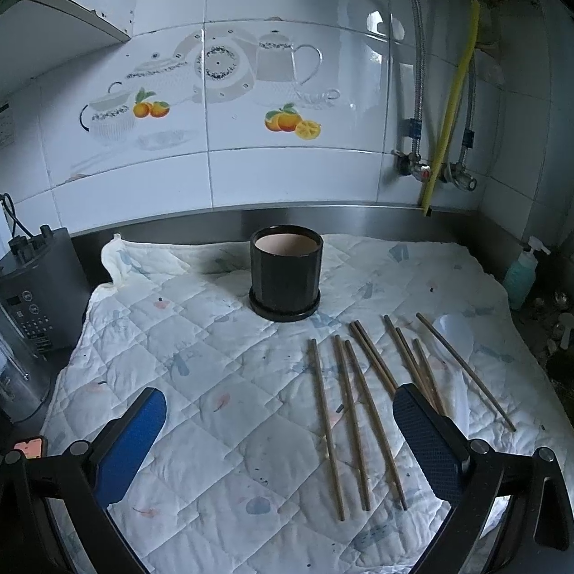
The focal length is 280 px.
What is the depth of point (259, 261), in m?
0.372
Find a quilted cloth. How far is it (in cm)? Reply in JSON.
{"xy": [231, 495], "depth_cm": 22.2}
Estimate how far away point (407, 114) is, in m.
0.410
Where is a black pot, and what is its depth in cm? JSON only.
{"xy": [296, 258], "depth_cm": 35.3}
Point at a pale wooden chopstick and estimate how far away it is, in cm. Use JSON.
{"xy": [312, 344], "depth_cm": 38.0}
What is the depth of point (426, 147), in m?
0.458
